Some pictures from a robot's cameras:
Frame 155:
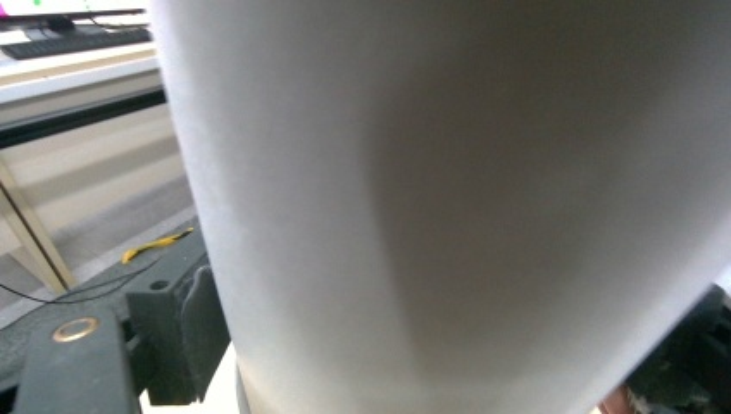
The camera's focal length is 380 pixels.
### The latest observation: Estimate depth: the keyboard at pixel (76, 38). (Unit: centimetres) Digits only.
125.4

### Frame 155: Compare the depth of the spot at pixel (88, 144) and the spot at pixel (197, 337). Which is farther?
spot at pixel (88, 144)

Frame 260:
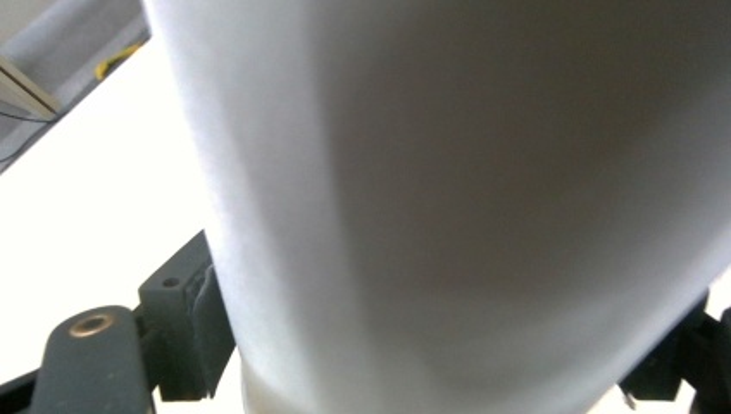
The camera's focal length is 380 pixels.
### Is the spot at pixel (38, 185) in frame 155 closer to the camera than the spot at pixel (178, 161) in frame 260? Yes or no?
No

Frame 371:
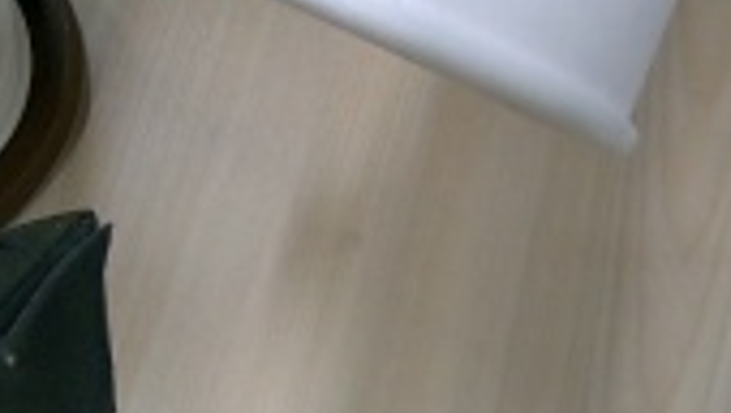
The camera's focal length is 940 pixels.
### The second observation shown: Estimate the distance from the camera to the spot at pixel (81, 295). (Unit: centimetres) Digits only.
30.2

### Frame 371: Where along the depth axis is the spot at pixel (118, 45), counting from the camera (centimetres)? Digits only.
24.4

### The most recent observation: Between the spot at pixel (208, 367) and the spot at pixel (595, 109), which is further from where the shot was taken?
spot at pixel (208, 367)

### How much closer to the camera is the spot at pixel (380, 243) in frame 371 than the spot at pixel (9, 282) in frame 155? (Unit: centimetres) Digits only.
95.6

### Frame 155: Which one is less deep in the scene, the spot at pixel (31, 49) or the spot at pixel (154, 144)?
spot at pixel (31, 49)

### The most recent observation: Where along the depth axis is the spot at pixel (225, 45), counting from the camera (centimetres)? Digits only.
24.5

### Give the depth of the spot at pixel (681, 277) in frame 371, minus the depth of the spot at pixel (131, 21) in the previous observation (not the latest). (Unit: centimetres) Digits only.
-128.2

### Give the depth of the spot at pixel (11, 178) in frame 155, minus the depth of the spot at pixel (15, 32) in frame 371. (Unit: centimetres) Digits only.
86.5

